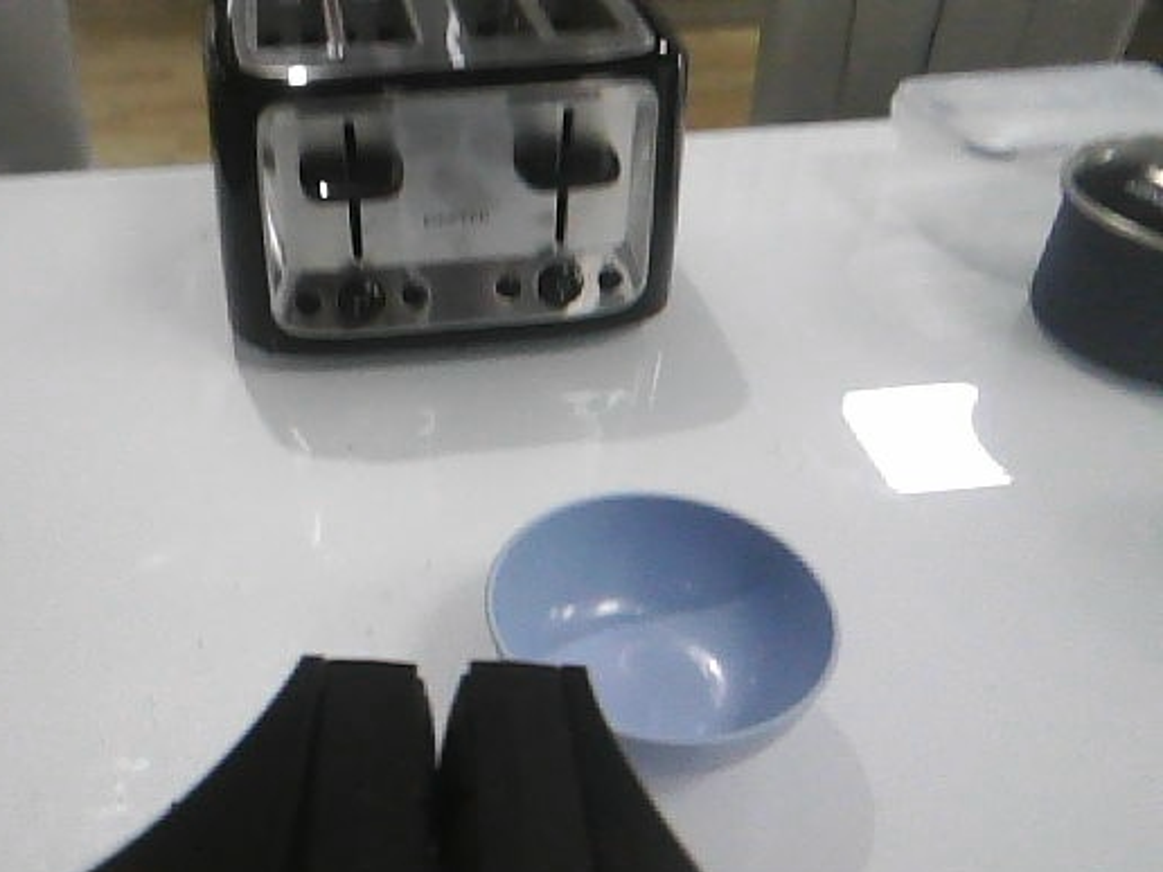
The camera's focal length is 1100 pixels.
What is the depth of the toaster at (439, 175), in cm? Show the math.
Actual span ~ 24.7 cm
Edges: (217, 175), (677, 175)
Span in pixels = 677 - 217 = 460 px
Depth = focal length * actual span / span in pixels = 1100 * 24.7 / 460 = 59.1 cm
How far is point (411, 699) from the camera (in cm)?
10.8
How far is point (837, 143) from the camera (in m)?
0.878
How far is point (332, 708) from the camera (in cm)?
10.4
